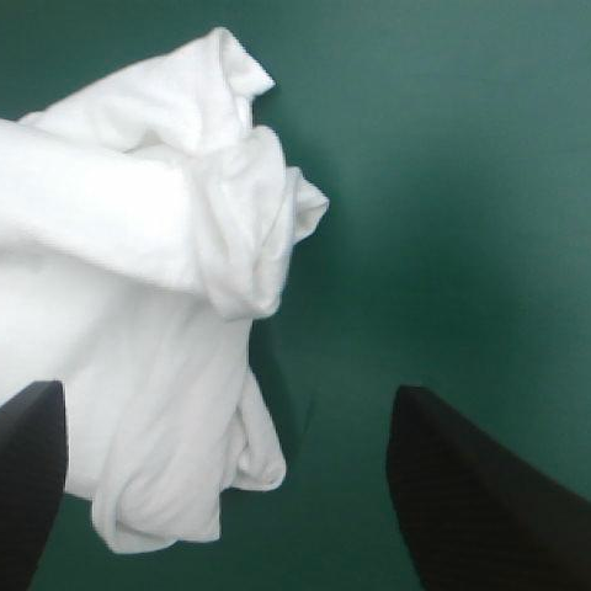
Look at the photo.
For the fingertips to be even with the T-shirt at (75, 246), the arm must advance 6.1 centimetres.
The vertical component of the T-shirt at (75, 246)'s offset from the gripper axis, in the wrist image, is 1.8 centimetres up.
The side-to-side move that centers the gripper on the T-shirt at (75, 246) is 4.3 centimetres to the left.
